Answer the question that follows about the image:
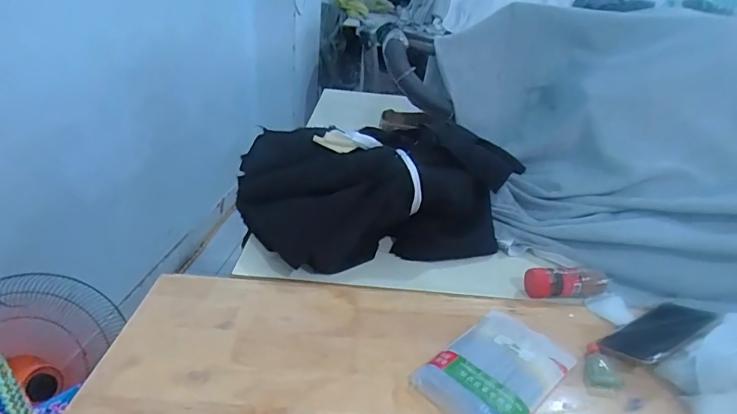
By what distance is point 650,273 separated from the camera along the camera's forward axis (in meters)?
0.677

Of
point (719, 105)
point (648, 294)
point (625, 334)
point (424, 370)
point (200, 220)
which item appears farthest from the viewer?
point (200, 220)

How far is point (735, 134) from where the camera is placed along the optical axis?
737 millimetres

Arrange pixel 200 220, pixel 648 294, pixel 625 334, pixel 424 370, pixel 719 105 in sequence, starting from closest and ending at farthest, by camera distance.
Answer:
pixel 424 370
pixel 625 334
pixel 648 294
pixel 719 105
pixel 200 220

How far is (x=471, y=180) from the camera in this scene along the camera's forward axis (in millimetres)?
694

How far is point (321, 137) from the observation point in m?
0.849

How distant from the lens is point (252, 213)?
0.729 m

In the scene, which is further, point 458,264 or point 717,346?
point 458,264

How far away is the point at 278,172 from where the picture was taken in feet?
2.627

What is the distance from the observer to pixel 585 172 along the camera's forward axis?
774 mm

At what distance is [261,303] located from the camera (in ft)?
1.942

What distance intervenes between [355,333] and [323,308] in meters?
0.064

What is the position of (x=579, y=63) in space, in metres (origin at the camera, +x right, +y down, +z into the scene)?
(0.384, -0.260, 0.857)

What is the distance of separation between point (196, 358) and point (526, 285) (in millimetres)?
439

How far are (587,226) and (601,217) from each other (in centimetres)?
3.1

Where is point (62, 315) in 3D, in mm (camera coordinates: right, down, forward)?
(-655, 232, 1011)

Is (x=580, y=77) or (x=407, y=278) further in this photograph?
(x=580, y=77)

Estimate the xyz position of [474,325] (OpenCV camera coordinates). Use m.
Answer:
(0.130, 0.146, 0.571)

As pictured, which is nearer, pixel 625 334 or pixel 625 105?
pixel 625 334

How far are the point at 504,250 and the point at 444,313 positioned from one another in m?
0.205

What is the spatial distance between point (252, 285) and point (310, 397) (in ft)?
0.667

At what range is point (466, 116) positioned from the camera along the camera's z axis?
0.989 metres

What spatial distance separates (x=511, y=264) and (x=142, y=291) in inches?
51.16
